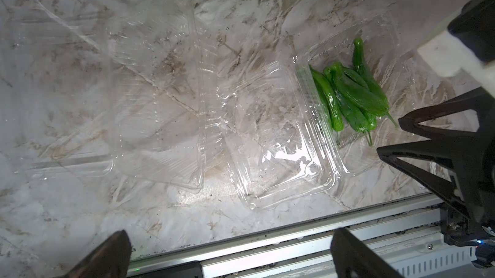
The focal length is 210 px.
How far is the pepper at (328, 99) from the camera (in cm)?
29.1
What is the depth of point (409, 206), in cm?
34.6
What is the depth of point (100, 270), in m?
0.074
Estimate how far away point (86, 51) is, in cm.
26.6
